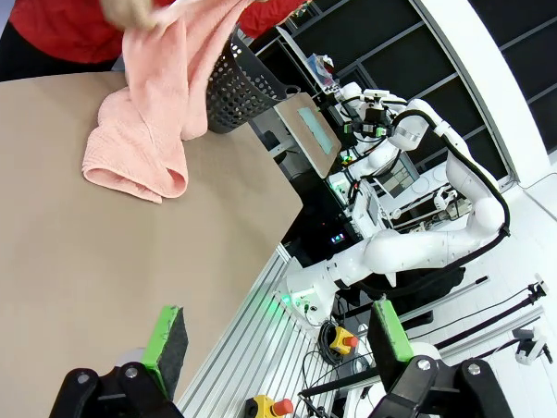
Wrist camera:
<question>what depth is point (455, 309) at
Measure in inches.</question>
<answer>119.8 in</answer>
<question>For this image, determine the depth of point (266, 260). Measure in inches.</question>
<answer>32.2 in</answer>
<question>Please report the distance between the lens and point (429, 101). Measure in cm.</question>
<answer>427.2 cm</answer>
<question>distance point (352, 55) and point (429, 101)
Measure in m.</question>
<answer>1.270 m</answer>
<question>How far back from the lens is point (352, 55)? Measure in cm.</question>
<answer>429.6 cm</answer>
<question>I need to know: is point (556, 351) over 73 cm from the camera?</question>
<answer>yes</answer>
